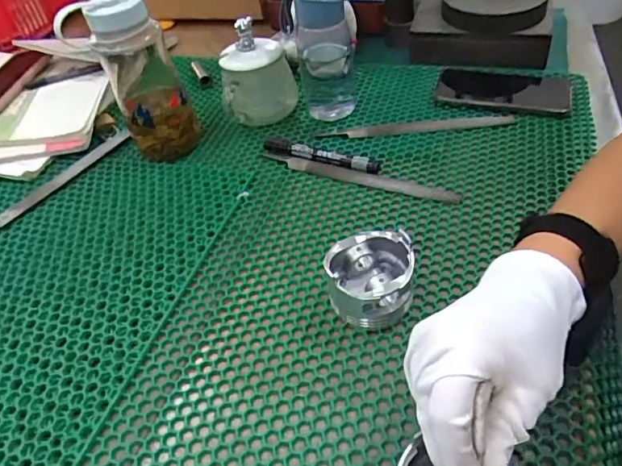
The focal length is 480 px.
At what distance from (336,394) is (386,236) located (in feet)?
0.449

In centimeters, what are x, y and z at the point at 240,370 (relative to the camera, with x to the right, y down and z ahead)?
(-5.6, 11.0, 39.4)

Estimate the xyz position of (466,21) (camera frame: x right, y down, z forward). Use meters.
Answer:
(0.215, -0.293, 0.655)

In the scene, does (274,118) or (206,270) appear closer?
(206,270)

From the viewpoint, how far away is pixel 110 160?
618 millimetres

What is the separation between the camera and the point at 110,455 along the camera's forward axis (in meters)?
0.358

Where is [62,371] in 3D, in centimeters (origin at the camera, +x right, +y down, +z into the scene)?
(-20.2, 11.3, 41.2)

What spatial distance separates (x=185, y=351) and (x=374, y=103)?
1.311 ft

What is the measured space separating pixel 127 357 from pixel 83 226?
187 millimetres

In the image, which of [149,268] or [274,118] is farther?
[274,118]

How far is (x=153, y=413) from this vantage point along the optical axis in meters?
0.377

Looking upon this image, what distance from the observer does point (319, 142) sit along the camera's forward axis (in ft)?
1.948

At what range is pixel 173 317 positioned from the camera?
439 mm

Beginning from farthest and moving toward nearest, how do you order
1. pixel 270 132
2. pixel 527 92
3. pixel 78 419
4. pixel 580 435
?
pixel 527 92 → pixel 270 132 → pixel 78 419 → pixel 580 435

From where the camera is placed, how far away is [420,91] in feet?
2.107

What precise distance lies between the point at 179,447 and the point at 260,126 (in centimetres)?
40.0

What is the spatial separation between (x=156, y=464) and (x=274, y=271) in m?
0.185

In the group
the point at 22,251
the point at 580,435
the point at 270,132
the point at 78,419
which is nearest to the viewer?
the point at 580,435

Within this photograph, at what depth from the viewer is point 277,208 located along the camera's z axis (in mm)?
524

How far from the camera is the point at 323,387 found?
14.68 inches

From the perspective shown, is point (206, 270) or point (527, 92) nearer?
point (206, 270)

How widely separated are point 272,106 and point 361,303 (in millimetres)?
337

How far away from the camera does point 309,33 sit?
543 mm
